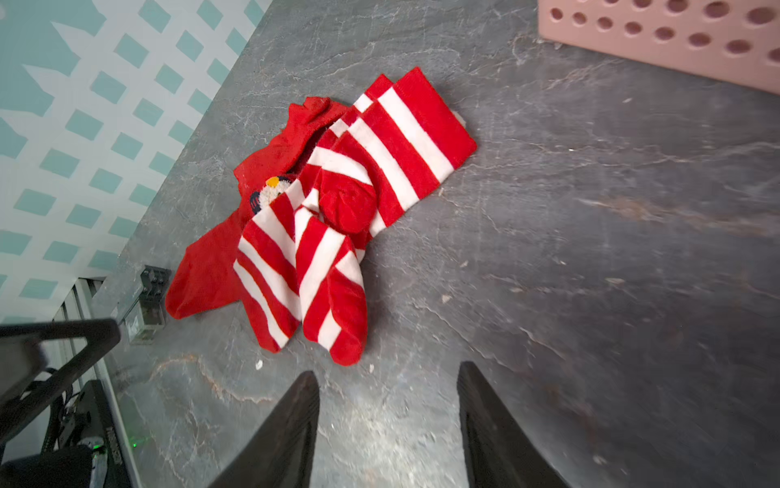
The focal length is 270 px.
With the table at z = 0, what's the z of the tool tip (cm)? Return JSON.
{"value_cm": 8.6}
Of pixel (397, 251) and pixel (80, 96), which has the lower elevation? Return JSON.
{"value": "pixel (397, 251)"}
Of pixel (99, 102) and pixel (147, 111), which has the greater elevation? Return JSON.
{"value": "pixel (99, 102)"}
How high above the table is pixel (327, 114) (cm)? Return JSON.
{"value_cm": 2.1}
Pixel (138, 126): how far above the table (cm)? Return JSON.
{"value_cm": 3.6}
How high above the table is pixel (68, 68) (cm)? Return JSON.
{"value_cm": 12.3}
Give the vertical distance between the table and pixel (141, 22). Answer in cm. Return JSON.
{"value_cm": 9.1}
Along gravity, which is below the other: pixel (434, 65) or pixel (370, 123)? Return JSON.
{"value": "pixel (434, 65)"}
